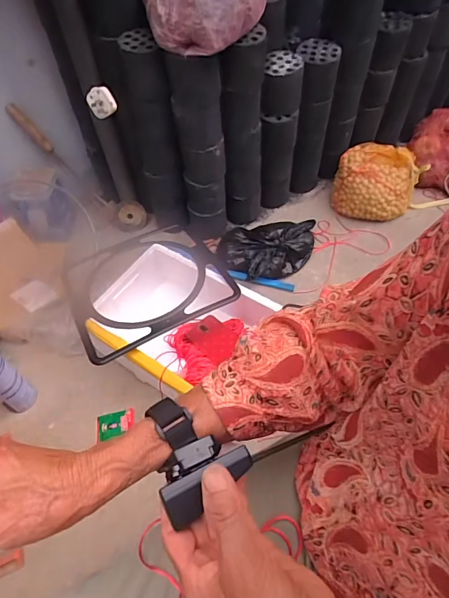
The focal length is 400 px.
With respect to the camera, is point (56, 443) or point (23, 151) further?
point (23, 151)

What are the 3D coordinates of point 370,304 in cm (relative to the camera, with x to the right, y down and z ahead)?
(11.0, 0.4, 30.3)

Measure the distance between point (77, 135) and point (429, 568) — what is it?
1.165m

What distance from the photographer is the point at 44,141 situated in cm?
104.1

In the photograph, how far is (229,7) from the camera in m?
0.681

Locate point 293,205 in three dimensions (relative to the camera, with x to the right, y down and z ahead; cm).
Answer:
(20.6, -27.9, 119.1)

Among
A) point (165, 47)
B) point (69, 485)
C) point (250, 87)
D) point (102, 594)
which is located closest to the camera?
point (69, 485)

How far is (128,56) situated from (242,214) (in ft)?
1.590

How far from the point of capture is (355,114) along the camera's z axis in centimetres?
109.1

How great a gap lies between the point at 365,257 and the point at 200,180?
1.580 feet

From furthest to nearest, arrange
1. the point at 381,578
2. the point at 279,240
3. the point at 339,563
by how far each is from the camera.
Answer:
the point at 279,240 > the point at 339,563 > the point at 381,578

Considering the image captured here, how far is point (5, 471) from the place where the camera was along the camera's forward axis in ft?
0.864

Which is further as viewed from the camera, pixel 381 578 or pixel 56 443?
pixel 56 443

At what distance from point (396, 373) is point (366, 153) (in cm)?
97.9

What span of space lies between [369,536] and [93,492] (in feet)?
0.737

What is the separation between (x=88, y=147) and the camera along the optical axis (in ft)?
3.586

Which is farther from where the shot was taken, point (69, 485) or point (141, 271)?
point (141, 271)

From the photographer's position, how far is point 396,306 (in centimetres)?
28.5

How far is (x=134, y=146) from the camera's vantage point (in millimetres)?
956

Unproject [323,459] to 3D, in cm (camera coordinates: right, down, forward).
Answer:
(10.0, 16.1, 40.2)

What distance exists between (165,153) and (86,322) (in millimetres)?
428

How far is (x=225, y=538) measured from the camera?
0.780 ft

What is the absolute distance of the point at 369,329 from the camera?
0.305 metres
